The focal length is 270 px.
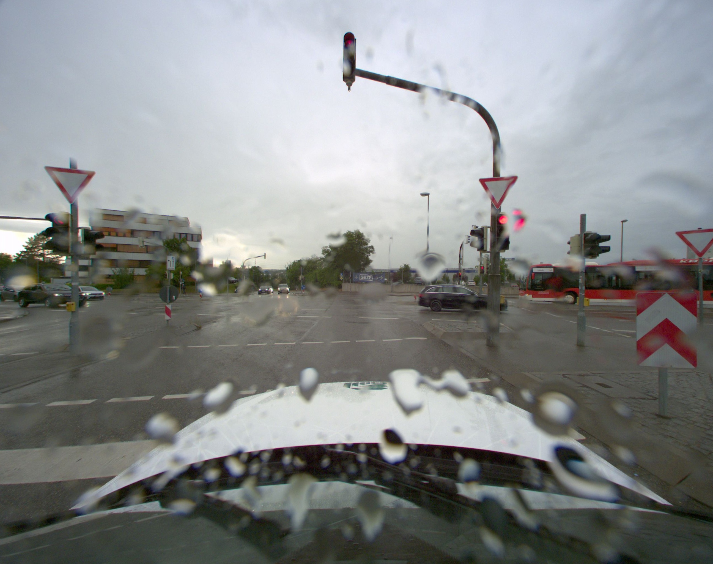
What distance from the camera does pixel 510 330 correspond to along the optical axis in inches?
306

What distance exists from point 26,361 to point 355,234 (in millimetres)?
47321

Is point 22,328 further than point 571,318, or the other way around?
point 22,328

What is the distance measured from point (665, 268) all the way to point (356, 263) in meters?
37.4

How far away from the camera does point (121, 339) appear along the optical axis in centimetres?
692

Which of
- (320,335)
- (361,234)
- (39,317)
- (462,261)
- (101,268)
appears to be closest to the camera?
(320,335)

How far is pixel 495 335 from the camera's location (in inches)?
248

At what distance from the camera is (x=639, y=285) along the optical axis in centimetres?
1926

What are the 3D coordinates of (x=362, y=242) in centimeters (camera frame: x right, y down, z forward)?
(13, -681, 4811)

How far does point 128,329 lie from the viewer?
27.2ft

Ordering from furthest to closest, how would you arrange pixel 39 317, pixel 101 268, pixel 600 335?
pixel 101 268
pixel 39 317
pixel 600 335

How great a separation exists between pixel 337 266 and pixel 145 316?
43993 millimetres

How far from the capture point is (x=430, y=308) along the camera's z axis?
1455 centimetres

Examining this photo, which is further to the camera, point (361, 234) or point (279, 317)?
point (361, 234)

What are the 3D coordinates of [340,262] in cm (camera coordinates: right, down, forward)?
(-399, -352, 5211)

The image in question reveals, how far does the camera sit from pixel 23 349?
6779 mm

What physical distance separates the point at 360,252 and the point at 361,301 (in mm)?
26615

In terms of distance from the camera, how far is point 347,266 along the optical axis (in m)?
48.4

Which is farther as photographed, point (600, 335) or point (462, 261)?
point (462, 261)

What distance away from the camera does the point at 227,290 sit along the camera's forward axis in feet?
193

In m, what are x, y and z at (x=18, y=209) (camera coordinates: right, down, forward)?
(-6.85, -1.39, 5.32)

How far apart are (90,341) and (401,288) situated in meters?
34.2

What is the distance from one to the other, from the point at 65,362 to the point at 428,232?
18841 millimetres
